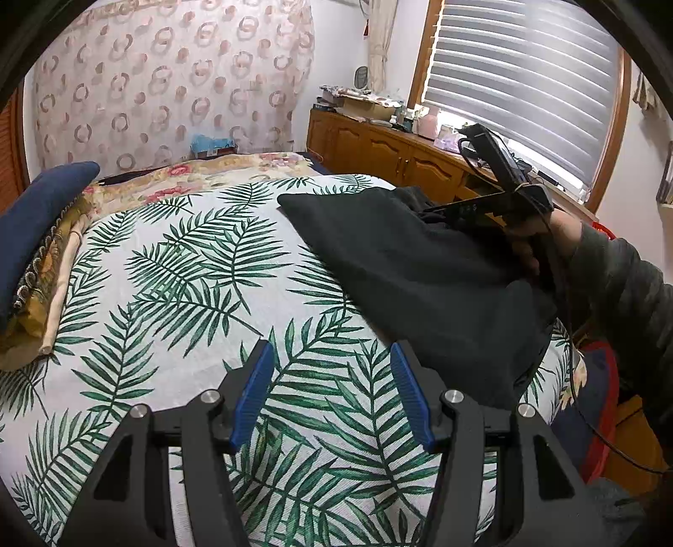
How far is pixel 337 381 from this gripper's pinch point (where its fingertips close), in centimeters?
5.7

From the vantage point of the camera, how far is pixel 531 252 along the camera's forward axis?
25.0 cm

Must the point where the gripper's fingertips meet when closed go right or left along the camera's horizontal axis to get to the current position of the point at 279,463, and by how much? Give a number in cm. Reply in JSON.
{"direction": "left", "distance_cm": 3.3}

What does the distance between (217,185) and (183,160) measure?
3.319ft

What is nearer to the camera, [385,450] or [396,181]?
[385,450]

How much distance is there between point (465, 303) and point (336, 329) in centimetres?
12.9

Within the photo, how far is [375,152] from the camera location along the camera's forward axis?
1.546m

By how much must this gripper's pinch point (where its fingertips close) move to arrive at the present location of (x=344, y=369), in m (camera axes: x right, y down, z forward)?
(0.008, 0.031, 0.050)

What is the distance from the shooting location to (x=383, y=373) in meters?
0.182

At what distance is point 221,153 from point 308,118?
0.895 metres

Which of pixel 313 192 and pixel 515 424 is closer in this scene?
pixel 515 424

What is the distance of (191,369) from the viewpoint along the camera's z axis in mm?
152

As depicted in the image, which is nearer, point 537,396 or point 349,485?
point 349,485

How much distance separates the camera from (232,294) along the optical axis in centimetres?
21.0

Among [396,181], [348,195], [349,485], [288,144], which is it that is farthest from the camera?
[288,144]

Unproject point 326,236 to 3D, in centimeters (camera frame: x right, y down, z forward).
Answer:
(-0.9, -4.7, 28.4)

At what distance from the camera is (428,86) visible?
1.457m

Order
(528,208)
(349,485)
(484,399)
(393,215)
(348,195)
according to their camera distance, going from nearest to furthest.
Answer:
(349,485), (484,399), (528,208), (393,215), (348,195)

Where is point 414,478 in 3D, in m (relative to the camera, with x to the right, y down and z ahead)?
(0.052, 0.128, 0.123)

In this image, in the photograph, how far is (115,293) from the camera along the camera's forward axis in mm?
178

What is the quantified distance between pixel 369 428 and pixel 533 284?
0.256 meters

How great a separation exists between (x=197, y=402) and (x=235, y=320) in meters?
0.127

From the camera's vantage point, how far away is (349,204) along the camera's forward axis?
35.6 cm

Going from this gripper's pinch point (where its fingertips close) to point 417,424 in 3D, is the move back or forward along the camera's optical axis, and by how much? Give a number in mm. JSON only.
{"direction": "back", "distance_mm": 57}

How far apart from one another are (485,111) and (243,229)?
178.0 cm

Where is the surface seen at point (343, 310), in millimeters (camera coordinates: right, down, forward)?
(8, 27, 219)

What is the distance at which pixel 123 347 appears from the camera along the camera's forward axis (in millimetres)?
145
